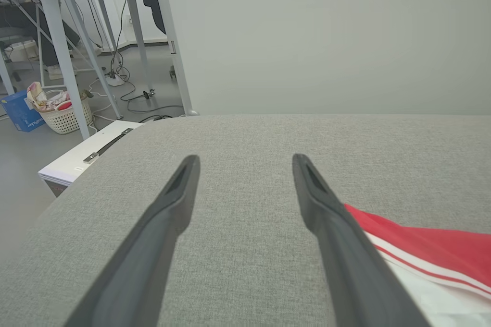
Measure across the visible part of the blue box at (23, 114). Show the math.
Actual size ≈ 22.0 cm
Endpoints: (12, 94), (32, 129)
Size in the image = √((32 − 12)² + (129 − 94)²) = 40 px
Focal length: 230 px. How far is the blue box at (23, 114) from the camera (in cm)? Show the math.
Distance from the camera = focal length × actual size ÷ size in the image = 230 × 22.0 ÷ 40 = 126.5 cm
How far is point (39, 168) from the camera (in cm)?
107.8
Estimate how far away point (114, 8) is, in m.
2.521
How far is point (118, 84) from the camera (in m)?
1.872
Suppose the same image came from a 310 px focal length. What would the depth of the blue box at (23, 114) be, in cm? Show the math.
Distance from the camera = focal length × actual size ÷ size in the image = 310 × 22.0 ÷ 40 = 170.5 cm
